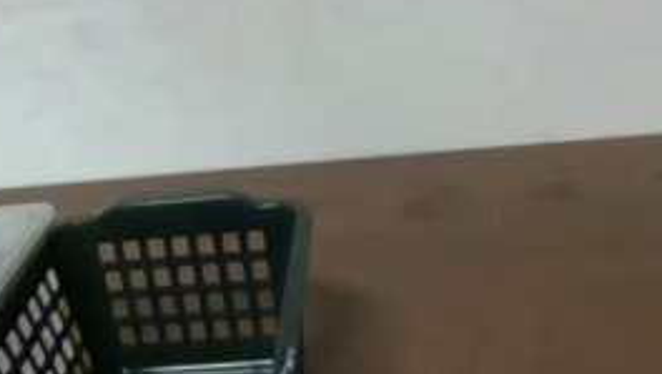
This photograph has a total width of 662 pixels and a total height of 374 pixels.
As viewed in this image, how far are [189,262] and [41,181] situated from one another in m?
0.300

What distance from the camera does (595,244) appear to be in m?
0.466

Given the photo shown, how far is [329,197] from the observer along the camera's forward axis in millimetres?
562

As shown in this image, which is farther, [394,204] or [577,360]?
[394,204]

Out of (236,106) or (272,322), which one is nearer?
(272,322)

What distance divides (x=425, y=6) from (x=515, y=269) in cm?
20.2

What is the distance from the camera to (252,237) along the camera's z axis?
1.236 feet

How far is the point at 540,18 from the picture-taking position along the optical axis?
22.18 inches

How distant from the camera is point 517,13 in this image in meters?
0.562

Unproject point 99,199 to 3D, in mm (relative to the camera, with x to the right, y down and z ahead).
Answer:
(-171, 10, 600)

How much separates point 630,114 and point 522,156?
83 mm

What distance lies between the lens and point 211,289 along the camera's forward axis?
384 mm

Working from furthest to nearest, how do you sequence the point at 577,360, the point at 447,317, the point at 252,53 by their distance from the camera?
the point at 252,53 → the point at 447,317 → the point at 577,360

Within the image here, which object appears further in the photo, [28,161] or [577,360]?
[28,161]

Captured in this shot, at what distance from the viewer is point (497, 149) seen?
23.79 inches

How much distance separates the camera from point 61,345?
360 millimetres

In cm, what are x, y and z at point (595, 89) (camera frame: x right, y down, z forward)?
(18.5, -6.7, 58.3)

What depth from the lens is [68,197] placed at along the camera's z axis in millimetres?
611

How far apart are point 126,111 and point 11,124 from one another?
0.090 meters

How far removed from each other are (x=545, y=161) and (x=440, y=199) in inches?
3.50

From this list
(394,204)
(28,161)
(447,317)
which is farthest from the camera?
(28,161)

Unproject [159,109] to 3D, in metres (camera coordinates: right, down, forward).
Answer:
(-0.125, -0.055, 0.599)

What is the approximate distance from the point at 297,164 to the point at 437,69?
124mm
